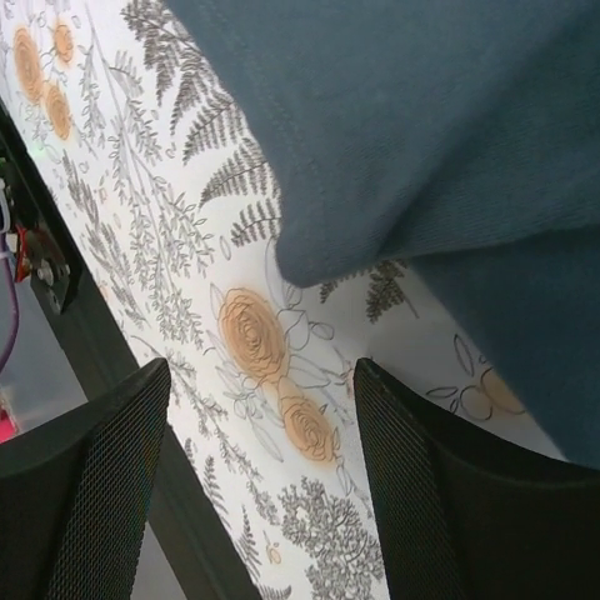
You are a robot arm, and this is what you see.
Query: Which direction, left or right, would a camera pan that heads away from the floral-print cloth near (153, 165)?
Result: Right.
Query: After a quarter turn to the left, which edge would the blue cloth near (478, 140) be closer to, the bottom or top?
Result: Top.
